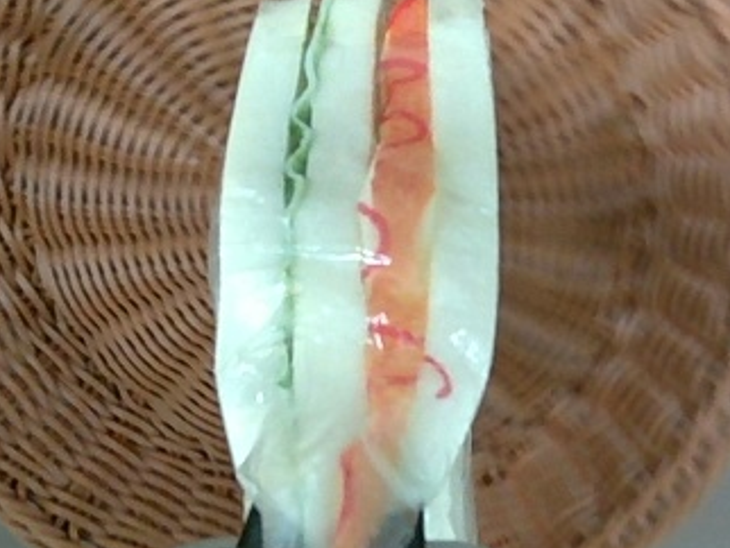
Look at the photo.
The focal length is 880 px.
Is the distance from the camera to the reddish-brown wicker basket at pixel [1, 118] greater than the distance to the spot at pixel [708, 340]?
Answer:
Yep
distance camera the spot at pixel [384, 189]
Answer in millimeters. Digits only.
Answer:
146
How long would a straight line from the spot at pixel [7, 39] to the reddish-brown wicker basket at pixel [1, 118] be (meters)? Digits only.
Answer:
0.028
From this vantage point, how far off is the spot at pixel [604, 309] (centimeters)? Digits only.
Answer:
29.2
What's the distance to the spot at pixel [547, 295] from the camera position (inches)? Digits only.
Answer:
11.6
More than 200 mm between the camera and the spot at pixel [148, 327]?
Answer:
Yep
